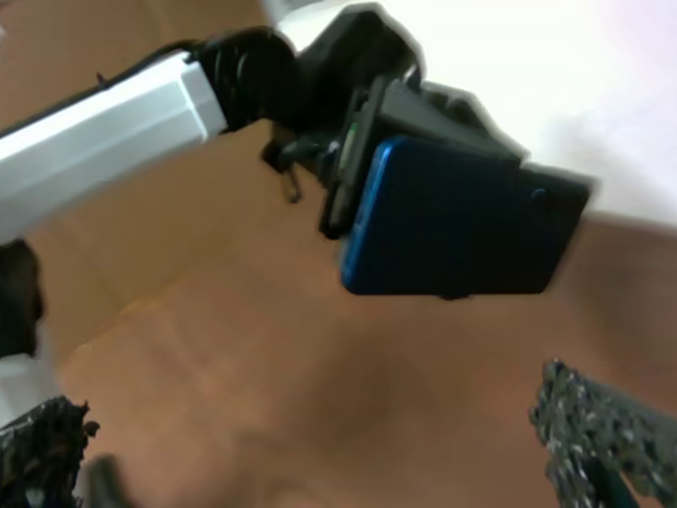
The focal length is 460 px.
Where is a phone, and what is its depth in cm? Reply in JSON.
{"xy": [468, 218], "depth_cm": 19.8}
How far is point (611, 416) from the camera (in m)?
0.073
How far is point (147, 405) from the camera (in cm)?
71.9
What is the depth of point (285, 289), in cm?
81.5
